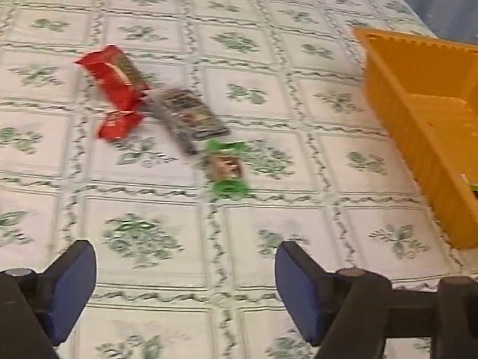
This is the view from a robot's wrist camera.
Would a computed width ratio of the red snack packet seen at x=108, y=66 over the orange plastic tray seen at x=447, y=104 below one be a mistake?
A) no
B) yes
A) no
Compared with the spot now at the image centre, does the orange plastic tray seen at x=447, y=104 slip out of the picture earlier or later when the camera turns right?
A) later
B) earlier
A) later
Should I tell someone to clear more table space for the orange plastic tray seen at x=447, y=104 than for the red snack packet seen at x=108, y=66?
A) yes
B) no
A) yes
